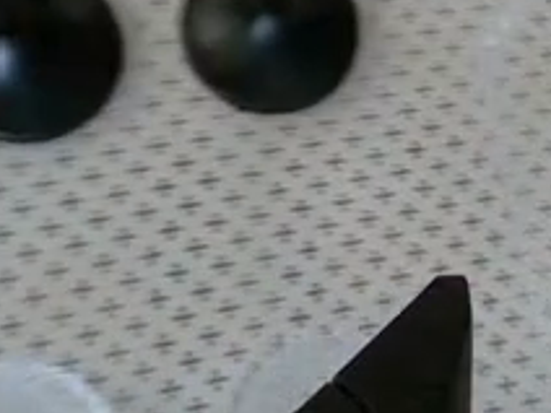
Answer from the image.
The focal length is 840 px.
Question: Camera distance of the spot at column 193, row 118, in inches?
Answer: 13.1 in

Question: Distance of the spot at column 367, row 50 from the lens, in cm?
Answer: 34.0 cm

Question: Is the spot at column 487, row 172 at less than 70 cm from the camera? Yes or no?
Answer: Yes

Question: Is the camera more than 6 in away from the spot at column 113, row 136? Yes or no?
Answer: Yes

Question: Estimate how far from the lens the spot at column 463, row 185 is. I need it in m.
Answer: 0.330 m

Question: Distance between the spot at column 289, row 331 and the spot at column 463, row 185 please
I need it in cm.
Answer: 8.9 cm

